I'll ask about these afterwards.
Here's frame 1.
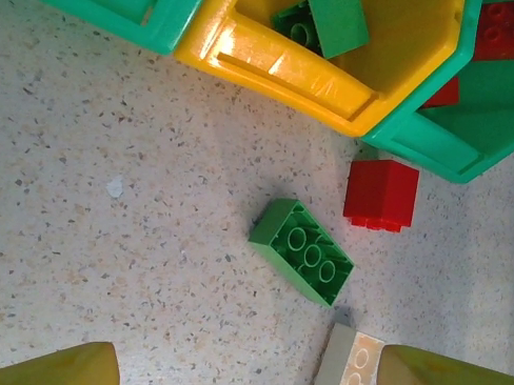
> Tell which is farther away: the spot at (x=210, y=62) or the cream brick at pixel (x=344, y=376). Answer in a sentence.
Depth comparison of the spot at (x=210, y=62) and the cream brick at pixel (x=344, y=376): the farther is the cream brick at pixel (x=344, y=376).
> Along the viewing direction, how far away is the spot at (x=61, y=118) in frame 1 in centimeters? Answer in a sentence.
The spot at (x=61, y=118) in frame 1 is at a depth of 17.4 cm.
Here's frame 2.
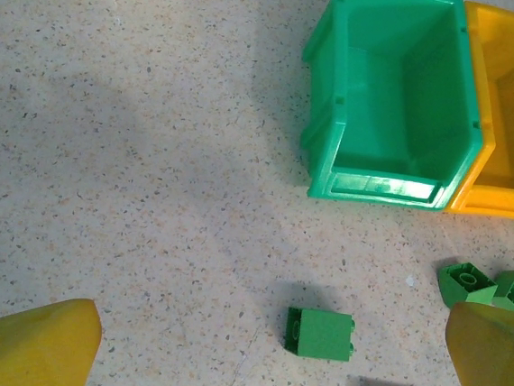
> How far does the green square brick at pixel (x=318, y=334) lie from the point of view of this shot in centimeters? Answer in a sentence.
Relative to the camera, the green square brick at pixel (x=318, y=334) sits at a depth of 24.2 cm.
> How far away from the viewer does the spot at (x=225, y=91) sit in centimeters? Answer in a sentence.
The distance from the camera to the spot at (x=225, y=91) is 31.3 cm.
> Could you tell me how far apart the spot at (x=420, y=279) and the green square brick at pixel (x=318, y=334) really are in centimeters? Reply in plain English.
Straight-line distance, the spot at (x=420, y=279) to the green square brick at pixel (x=318, y=334): 12.1 cm.
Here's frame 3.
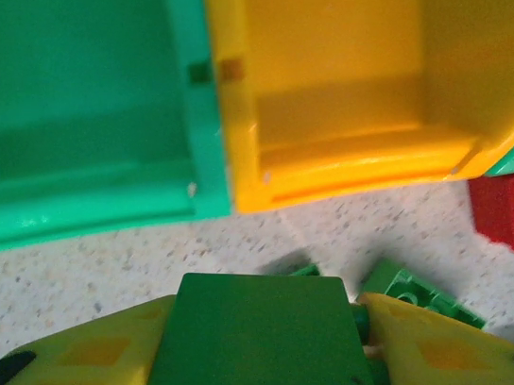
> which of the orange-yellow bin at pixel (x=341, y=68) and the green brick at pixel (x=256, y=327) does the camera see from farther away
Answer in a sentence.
Comparing the orange-yellow bin at pixel (x=341, y=68) with the green brick at pixel (x=256, y=327), the object at greater depth is the orange-yellow bin.
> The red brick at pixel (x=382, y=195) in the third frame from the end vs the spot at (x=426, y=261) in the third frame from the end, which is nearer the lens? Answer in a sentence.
Of the red brick at pixel (x=382, y=195) in the third frame from the end and the spot at (x=426, y=261) in the third frame from the end, the shallower in depth is the red brick at pixel (x=382, y=195) in the third frame from the end.
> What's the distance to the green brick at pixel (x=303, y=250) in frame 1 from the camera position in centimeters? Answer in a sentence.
The distance between the lens and the green brick at pixel (x=303, y=250) in frame 1 is 23.1 cm.
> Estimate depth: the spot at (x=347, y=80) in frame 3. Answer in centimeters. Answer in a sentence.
Seen from the camera, the spot at (x=347, y=80) in frame 3 lies at a depth of 18.5 cm.
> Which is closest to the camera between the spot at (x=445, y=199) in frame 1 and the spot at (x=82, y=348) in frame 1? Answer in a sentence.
Of the two, the spot at (x=445, y=199) in frame 1 and the spot at (x=82, y=348) in frame 1, the one nearest the camera is the spot at (x=82, y=348) in frame 1.
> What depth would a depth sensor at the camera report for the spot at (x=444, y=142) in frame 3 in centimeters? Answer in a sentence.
The image puts the spot at (x=444, y=142) in frame 3 at a depth of 15.4 cm.
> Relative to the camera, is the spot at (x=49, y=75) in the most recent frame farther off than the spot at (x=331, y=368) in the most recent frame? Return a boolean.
true
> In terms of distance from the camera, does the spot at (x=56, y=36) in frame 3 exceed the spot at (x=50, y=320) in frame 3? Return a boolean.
false
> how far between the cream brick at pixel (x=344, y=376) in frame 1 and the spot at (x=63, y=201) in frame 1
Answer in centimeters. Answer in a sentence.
The real-world distance between the cream brick at pixel (x=344, y=376) in frame 1 and the spot at (x=63, y=201) in frame 1 is approximately 19.7 cm.
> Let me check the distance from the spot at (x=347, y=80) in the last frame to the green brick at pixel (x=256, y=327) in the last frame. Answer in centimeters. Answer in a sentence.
The actual distance between the spot at (x=347, y=80) in the last frame and the green brick at pixel (x=256, y=327) in the last frame is close to 14.4 cm.
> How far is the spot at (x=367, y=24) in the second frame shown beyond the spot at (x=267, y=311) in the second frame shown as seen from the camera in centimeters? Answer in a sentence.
The spot at (x=367, y=24) in the second frame shown is farther from the camera than the spot at (x=267, y=311) in the second frame shown by 4.9 cm.
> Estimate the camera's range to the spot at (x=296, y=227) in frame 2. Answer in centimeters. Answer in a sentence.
Looking through the camera, the spot at (x=296, y=227) in frame 2 is about 29.3 cm away.
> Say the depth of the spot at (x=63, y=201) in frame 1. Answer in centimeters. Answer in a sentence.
Measured from the camera, the spot at (x=63, y=201) in frame 1 is 17.5 cm away.
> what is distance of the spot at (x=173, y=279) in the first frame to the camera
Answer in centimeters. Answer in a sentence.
In camera coordinates, the spot at (x=173, y=279) in the first frame has a depth of 20.6 cm.
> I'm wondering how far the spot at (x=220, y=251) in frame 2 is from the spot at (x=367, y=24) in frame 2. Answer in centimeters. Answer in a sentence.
The spot at (x=220, y=251) in frame 2 lies at a distance from the spot at (x=367, y=24) in frame 2 of about 24.3 cm.
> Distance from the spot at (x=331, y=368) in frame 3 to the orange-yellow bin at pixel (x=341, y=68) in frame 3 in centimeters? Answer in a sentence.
distance from the orange-yellow bin at pixel (x=341, y=68) in frame 3 to the spot at (x=331, y=368) in frame 3 is roughly 15.1 cm
